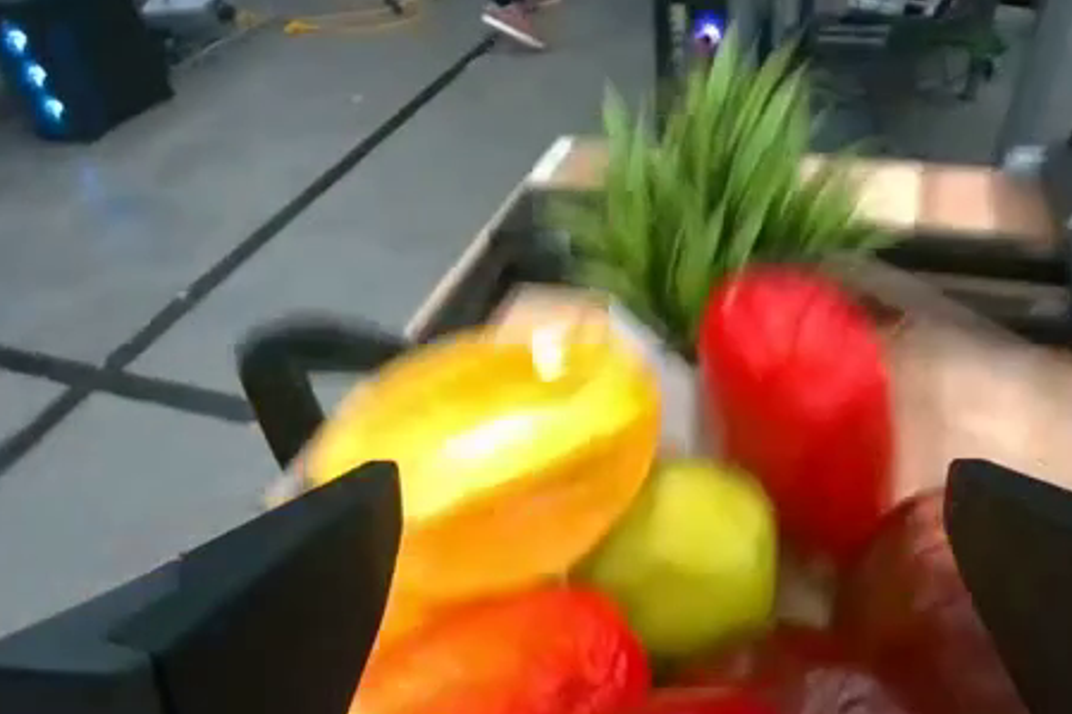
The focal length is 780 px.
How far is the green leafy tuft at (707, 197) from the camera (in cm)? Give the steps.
Actual span ≈ 9.3 cm
Edges: (572, 263), (809, 149)
Span in the image = √((809 - 572)² + (263 - 149)²) = 263 px
Distance = focal length · actual span / span in the image = 780 · 9.3 / 263 = 27.6 cm
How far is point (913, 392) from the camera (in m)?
0.36
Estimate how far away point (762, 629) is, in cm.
22.5
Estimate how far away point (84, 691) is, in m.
0.05
